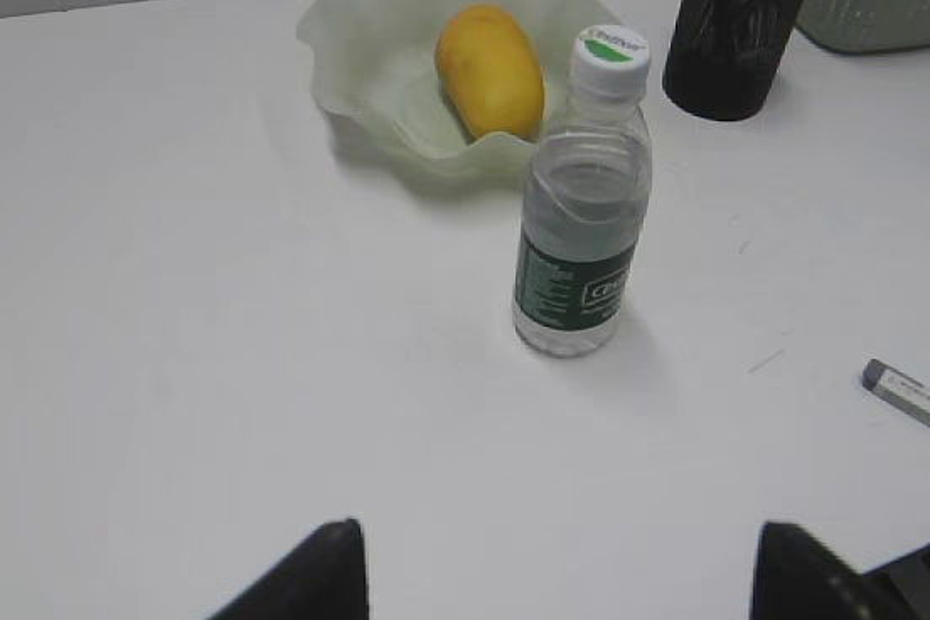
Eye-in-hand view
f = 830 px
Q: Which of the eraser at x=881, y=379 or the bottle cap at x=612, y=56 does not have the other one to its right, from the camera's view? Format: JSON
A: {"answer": "the eraser"}
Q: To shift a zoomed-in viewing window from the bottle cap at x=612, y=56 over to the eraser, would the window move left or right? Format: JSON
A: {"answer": "right"}
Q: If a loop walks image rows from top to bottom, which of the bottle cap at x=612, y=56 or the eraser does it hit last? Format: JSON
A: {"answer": "the eraser"}
